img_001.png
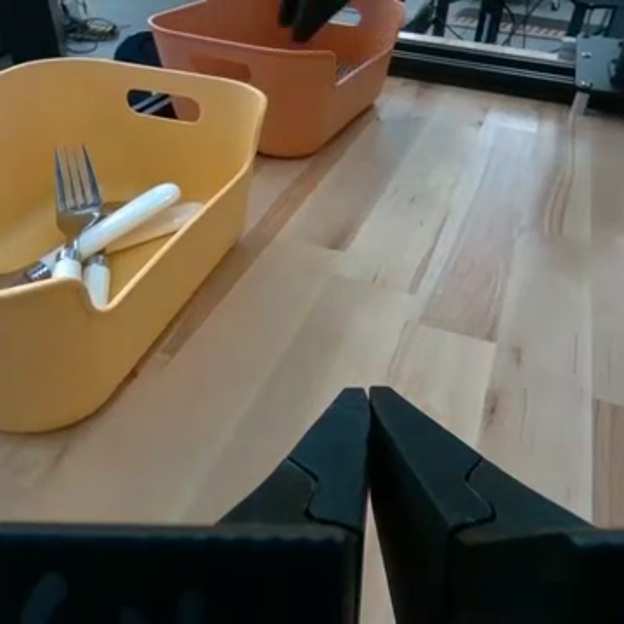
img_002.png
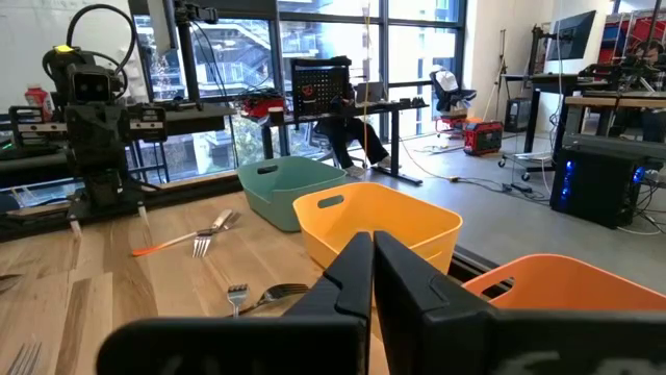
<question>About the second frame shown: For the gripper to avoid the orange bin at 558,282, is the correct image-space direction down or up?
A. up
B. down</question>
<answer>A</answer>
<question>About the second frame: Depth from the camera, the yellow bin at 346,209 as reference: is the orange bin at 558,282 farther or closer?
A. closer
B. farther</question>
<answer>A</answer>
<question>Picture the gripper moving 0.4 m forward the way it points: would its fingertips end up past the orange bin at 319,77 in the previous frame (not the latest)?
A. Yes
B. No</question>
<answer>A</answer>
